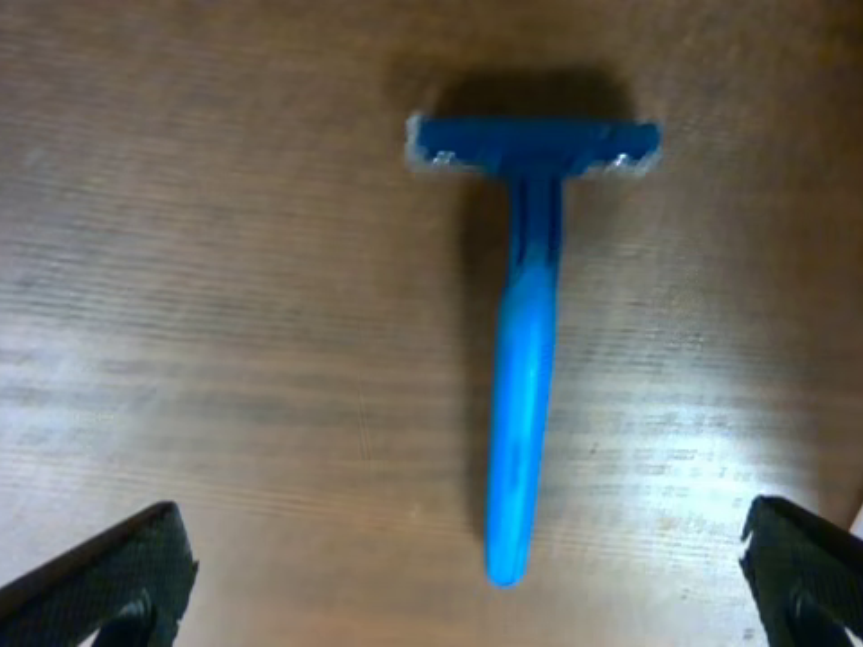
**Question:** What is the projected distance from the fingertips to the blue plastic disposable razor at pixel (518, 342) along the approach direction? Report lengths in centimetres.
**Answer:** Roughly 3 centimetres.

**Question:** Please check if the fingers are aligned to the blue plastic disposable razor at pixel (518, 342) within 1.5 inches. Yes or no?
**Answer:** Yes.

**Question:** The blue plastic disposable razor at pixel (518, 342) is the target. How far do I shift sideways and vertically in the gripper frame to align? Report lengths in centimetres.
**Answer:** 1 centimetre right, then 2 centimetres up.

